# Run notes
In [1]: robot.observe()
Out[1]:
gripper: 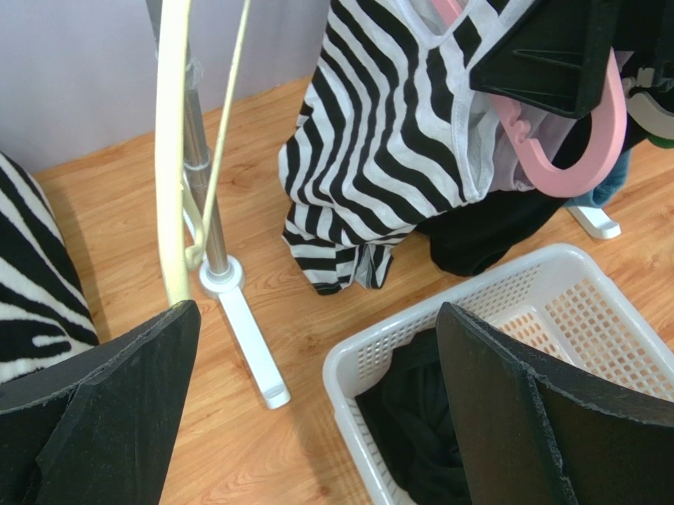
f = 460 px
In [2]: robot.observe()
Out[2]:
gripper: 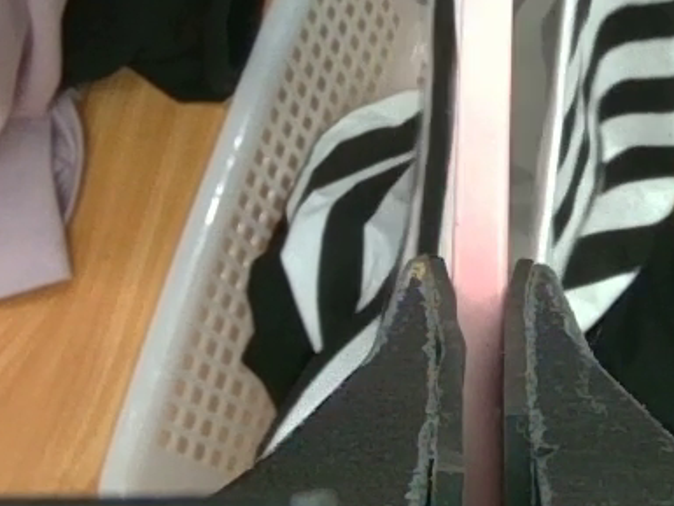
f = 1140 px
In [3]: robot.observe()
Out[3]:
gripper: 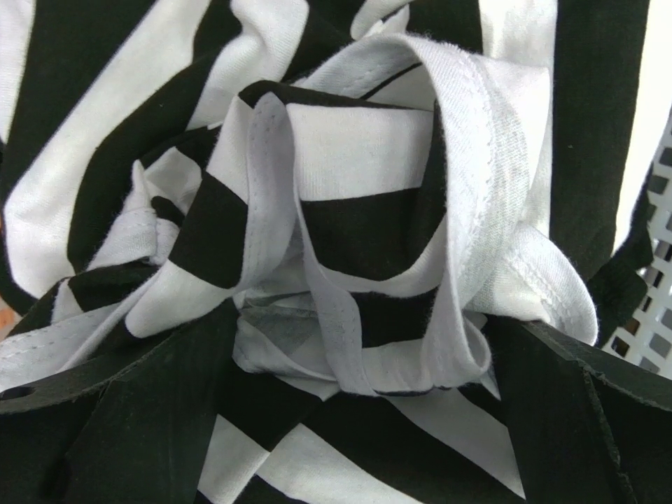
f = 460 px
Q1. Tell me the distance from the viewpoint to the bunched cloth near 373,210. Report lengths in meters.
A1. 0.098

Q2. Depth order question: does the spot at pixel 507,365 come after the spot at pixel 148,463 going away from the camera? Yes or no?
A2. yes

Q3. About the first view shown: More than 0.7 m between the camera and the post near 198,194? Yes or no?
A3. no

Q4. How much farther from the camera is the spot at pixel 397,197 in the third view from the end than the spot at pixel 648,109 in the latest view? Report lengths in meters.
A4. 0.222

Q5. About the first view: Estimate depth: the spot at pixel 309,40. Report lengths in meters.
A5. 0.747

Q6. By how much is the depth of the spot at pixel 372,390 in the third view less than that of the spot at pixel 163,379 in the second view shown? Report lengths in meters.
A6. 0.353

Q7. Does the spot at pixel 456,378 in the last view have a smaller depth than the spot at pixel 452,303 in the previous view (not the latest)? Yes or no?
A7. yes

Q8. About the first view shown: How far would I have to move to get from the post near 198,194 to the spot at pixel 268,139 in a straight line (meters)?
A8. 0.337

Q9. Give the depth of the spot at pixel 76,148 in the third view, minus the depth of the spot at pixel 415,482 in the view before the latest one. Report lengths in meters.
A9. 0.043

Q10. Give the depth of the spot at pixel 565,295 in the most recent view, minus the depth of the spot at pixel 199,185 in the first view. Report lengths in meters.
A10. -0.303

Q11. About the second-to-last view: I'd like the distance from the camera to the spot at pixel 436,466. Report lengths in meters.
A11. 0.086

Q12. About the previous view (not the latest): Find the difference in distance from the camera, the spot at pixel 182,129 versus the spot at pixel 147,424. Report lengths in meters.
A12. 0.155

